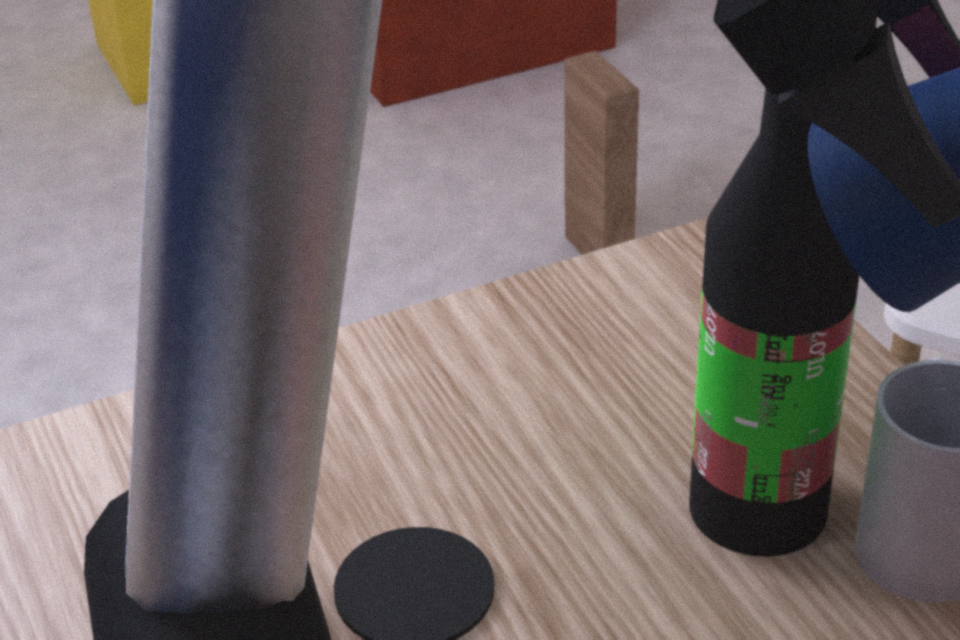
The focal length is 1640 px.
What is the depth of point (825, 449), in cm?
84.6
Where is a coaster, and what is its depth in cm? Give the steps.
Pixel: (414, 586)
Edge pixels: (334, 583), (494, 583)
Span in pixels = 494 − 334 = 160 px
True span ≈ 8.5 cm
Distance = focal length × true span ÷ span in pixels = 1640 × 8.5 ÷ 160 = 87.1 cm
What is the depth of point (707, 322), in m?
0.816
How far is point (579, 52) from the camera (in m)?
2.904
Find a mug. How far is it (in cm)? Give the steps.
Pixel: (914, 484)
Edge pixels: (907, 364), (907, 598)
Span in pixels = 598 − 364 = 234 px
True span ≈ 12.2 cm
Distance = focal length × true span ÷ span in pixels = 1640 × 12.2 ÷ 234 = 85.5 cm
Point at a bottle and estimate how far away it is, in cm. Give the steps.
Pixel: (770, 351)
Edge pixels: (700, 318), (852, 328)
Span in pixels = √((852 − 700)² + (328 − 318)²) = 152 px
True span ≈ 7.4 cm
Distance = focal length × true span ÷ span in pixels = 1640 × 7.4 ÷ 152 = 79.8 cm
